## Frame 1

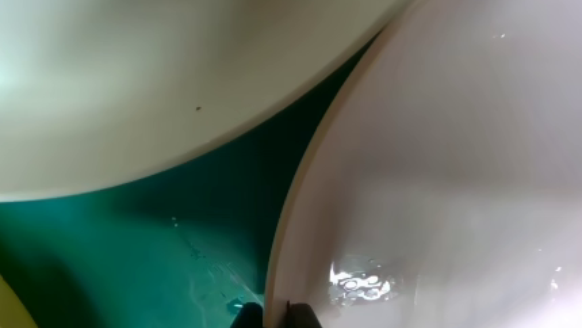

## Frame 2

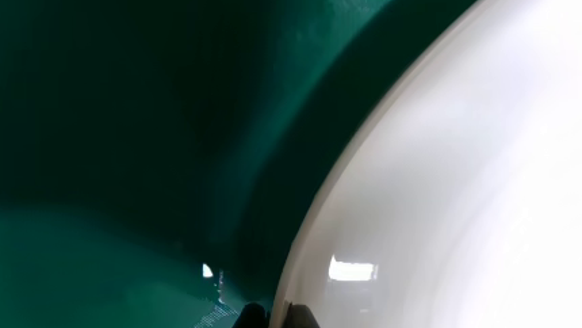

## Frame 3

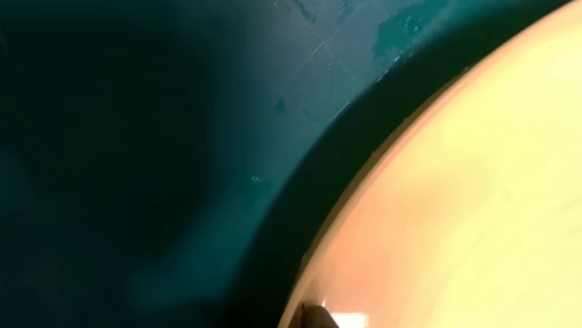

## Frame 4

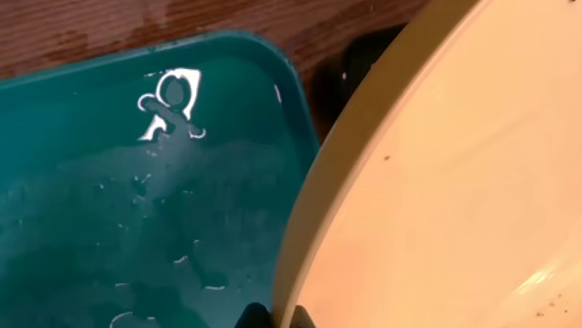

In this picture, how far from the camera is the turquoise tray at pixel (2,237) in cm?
25 cm
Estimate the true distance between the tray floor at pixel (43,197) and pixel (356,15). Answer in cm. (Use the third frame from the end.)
7 cm
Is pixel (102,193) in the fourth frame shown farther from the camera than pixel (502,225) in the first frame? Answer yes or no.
Yes
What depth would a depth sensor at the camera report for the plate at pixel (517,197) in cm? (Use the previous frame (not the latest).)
10 cm
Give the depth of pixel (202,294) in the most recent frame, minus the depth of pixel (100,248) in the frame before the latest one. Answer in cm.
21 cm
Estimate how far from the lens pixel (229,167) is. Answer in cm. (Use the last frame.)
30 cm
